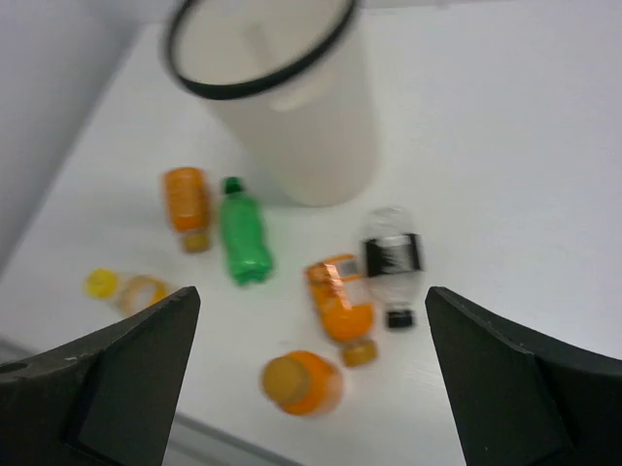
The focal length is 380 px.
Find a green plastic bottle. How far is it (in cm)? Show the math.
Location: (249, 259)
Edge pixels: (221, 234), (262, 226)
Apparent size = √((262 − 221)² + (234 − 226)²) = 42 px
Actual size ≈ 5.6 cm
Depth = focal length × actual size / apparent size = 380 × 5.6 / 42 = 50.7 cm
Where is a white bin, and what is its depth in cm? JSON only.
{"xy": [277, 57], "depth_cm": 48.1}
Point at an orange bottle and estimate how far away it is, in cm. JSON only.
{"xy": [301, 381], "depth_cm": 33.2}
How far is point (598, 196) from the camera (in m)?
0.424
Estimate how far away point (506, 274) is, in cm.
42.1
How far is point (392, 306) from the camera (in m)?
0.443
